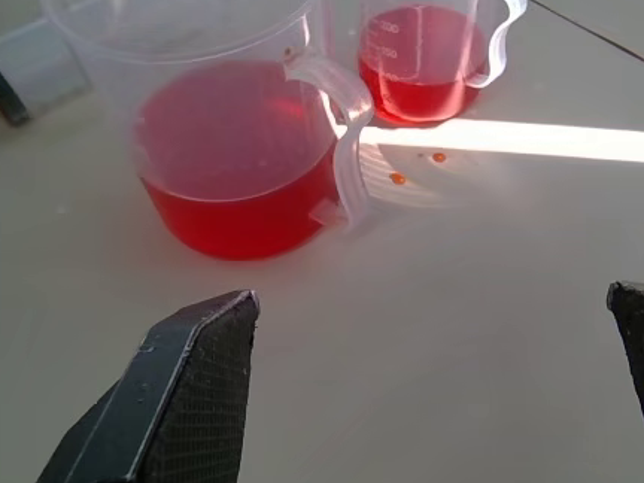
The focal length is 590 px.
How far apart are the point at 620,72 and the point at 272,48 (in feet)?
0.826

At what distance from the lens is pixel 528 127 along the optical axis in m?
0.321

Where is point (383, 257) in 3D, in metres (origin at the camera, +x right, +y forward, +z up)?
(0.029, 0.274, -0.007)

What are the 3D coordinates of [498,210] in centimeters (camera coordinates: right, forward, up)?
(8.9, 28.8, 1.5)

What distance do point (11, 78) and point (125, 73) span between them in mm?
159

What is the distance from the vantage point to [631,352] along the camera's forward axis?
0.295 feet

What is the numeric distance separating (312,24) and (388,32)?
8.8 cm

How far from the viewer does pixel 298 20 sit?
0.199 meters

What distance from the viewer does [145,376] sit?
0.069 meters

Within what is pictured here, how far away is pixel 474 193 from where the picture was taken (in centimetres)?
29.6

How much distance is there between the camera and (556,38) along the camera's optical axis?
1.210 ft

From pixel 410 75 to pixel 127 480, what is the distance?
269 mm

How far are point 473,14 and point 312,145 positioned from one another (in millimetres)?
106

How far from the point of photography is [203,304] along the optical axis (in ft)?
0.307

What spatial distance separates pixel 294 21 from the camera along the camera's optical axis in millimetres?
198

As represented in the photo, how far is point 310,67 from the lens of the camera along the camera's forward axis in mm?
211

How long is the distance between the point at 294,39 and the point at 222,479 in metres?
0.160

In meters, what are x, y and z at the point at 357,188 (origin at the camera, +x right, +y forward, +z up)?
(0.016, 0.262, 0.023)
